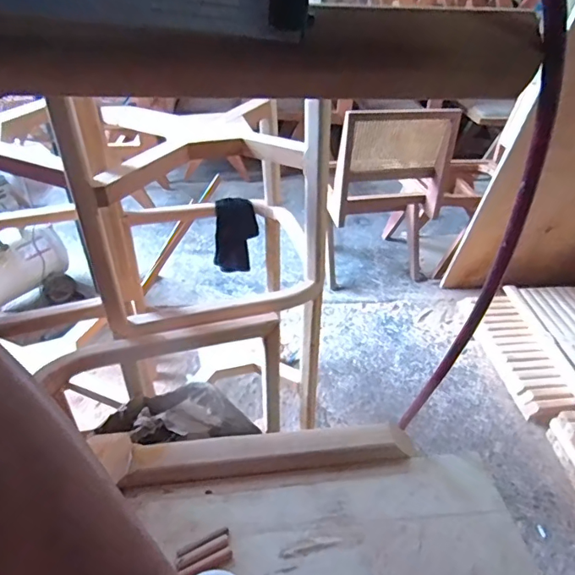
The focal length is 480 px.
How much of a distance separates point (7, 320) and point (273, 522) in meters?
0.80

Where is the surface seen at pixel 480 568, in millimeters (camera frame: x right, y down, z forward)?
(208, 303, 498)

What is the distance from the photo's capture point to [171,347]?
3.442 ft

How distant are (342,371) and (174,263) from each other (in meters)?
1.04

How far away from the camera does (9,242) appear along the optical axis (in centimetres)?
191.6

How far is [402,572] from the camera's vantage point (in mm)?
497

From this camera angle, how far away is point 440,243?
8.123ft

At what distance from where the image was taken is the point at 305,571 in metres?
0.50

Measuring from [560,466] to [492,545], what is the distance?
3.991 ft

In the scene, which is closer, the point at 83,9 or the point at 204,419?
the point at 83,9

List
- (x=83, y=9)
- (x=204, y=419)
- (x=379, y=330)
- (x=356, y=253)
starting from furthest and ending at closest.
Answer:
(x=356, y=253), (x=379, y=330), (x=204, y=419), (x=83, y=9)

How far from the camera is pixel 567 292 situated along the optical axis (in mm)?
1977

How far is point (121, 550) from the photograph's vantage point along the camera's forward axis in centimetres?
15.4

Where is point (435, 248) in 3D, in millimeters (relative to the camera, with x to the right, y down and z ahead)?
(763, -201, 2437)

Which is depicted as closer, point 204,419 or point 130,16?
point 130,16

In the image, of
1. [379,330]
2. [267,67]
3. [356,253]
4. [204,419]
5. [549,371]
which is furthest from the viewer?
[356,253]

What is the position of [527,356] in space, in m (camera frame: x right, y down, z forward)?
(0.908, 0.261, 1.769)

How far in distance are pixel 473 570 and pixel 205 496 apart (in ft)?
1.02

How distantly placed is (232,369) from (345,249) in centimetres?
118.3

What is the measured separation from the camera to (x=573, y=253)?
2.05 meters

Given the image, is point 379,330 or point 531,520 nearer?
point 531,520

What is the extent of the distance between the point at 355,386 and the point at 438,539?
125.0 centimetres

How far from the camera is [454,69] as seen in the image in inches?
11.32
